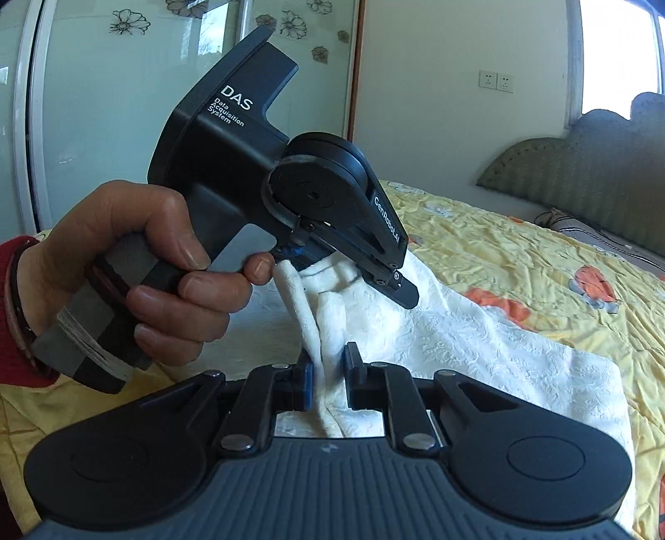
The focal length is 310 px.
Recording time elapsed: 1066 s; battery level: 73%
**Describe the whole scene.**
In a bedroom, a person's hand holds a black gripper device that is pinching a white cloth on a bed with a yellow patterned cover. Another black gripper reaches in from the bottom of the photo toward the same cloth. Behind the bed are a pale wall, a bright window and glossy pale panels decorated with flowers.

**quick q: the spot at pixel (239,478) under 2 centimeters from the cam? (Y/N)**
N

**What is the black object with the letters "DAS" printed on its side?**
It is a hand-held gripper device, labelled "Data Acquisition System".

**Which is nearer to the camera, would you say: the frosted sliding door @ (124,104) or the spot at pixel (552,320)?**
The spot at pixel (552,320) is the nearer one.

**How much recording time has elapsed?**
The elapsed recording time is 1066 s.

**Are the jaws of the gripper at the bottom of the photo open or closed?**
The jaws are partly open, with a gap between them and white cloth in the gap.

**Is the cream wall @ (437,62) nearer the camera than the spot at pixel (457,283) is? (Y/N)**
N

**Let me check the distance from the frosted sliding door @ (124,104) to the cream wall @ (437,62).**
Approximately 137.2 centimeters.

